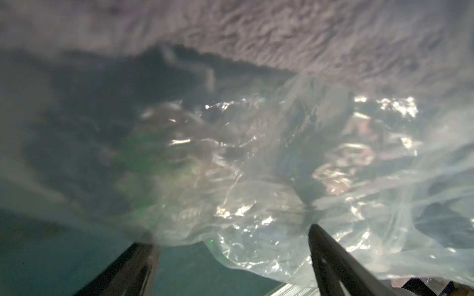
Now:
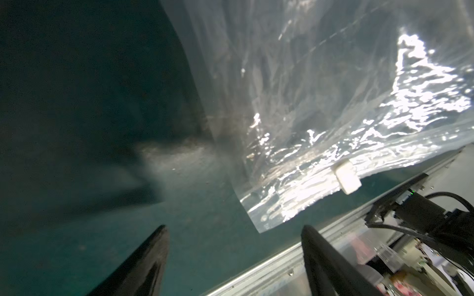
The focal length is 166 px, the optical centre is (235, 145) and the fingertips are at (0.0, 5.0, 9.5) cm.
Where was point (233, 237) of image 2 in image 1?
[216, 280]
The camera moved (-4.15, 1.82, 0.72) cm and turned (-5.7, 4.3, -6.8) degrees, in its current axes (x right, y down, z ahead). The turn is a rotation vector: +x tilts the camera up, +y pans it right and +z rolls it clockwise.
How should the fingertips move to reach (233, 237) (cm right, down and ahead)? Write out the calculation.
In image 1: (216, 280)
Lens distortion: small
Corrected for the turn = (216, 280) rotated by (5.7, -4.3, 6.8) degrees = (191, 253)
Parallax in x = 191 - 233 = -42 px
Pixels from centre = 191 - 235 = -44 px
Depth = (focal length * move right - pixels from centre * move ahead) / parallax = (166 * (-4.15) - (-44) * 0.72) / (-42) = (-688.9 - (-31.68)) / (-42) = -657.22 / (-42) = 15.6 cm
Right of the camera ~ -0.2 cm
Down from the camera ~ 8.2 cm
From the fingertips = (right, down, depth) - fingertips = (-0.2, 8.2, 15.6) - (0.0, 5.0, 9.5) = (-0.2, 3.2, 6.1) cm
Would the fingertips close on that exact spot? no
